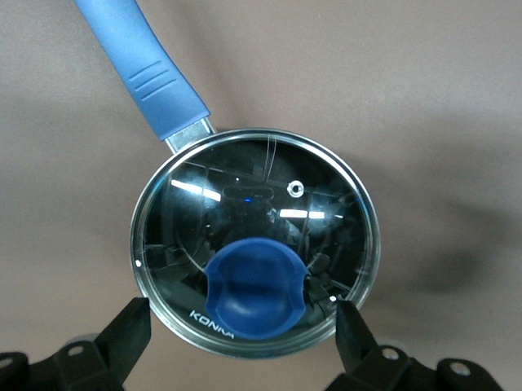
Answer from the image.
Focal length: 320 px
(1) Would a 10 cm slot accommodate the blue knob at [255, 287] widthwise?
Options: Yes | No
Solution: Yes
